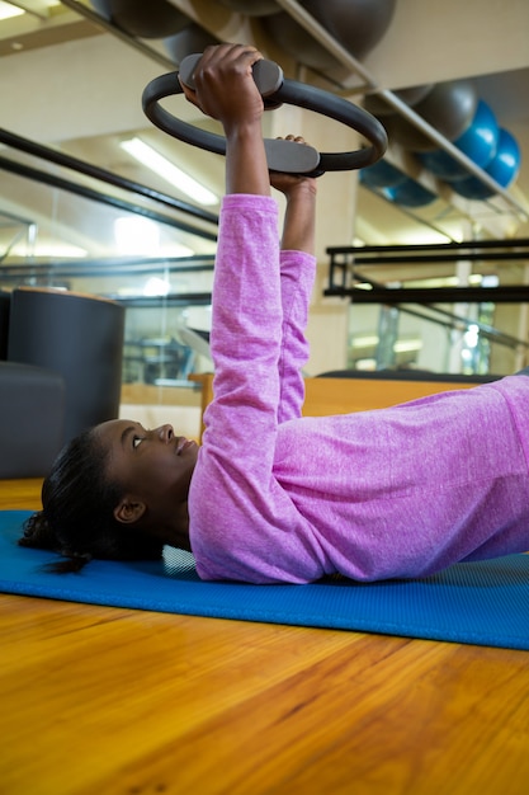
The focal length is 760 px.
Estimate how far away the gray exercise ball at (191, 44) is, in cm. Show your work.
Edge pixels: (172, 59), (214, 37)
Actual size ~ 25.2 cm
Size in pixels = sqrt((214 - 172)**2 + (59 - 37)**2) = 47 px
Distance from the camera = focal length * actual size / size in pixels = 760 * 25.2 / 47 = 407.5 cm
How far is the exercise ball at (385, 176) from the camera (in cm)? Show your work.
Edge pixels: (359, 181), (405, 175)
Actual size ~ 31.6 cm
Size in pixels = sqrt((405 - 359)**2 + (181 - 175)**2) = 46 px
Distance from the camera = focal length * actual size / size in pixels = 760 * 31.6 / 46 = 522.1 cm
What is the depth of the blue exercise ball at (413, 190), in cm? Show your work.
Edge pixels: (383, 187), (436, 197)
Actual size ~ 38.1 cm
Size in pixels = sqrt((436 - 383)**2 + (197 - 187)**2) = 54 px
Distance from the camera = focal length * actual size / size in pixels = 760 * 38.1 / 54 = 536.2 cm
